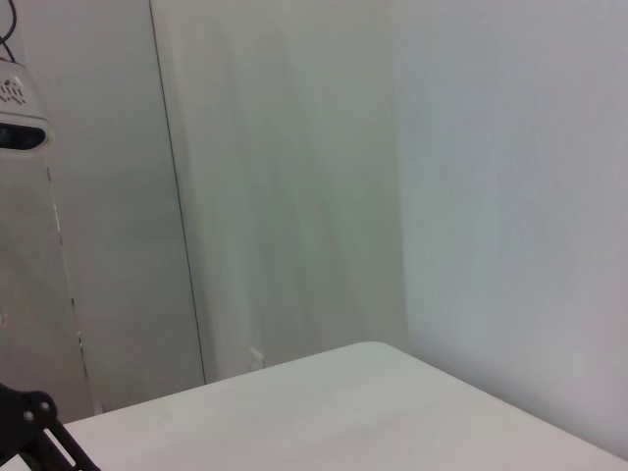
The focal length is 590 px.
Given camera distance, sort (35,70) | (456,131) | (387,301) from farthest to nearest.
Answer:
(35,70)
(387,301)
(456,131)

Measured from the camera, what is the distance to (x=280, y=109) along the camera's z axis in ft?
3.454

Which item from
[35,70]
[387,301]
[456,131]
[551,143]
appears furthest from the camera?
[35,70]

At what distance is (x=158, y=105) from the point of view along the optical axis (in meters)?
1.544

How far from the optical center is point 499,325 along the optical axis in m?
0.605

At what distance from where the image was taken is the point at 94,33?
4.741ft

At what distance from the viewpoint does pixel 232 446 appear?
1.804 ft

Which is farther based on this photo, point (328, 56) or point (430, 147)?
point (328, 56)

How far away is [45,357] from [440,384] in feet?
4.147

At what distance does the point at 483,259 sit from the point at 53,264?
124.8 cm

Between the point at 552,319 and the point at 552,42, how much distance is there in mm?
240

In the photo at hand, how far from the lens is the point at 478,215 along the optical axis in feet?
1.977

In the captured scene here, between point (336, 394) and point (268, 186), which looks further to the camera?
point (268, 186)

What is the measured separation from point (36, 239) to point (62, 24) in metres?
0.526

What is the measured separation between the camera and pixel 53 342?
5.153ft

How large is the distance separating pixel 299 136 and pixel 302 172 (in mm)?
61

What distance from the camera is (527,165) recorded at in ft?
1.757

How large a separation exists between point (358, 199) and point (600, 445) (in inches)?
19.19

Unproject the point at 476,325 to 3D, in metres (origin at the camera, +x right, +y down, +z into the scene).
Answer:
(0.166, 0.094, 0.638)

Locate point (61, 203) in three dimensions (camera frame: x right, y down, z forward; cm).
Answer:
(-65.0, -8.5, 150.1)

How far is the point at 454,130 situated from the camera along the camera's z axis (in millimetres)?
608

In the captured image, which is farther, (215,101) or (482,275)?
(215,101)

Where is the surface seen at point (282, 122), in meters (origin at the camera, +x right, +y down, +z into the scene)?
(-0.069, -0.205, 1.058)
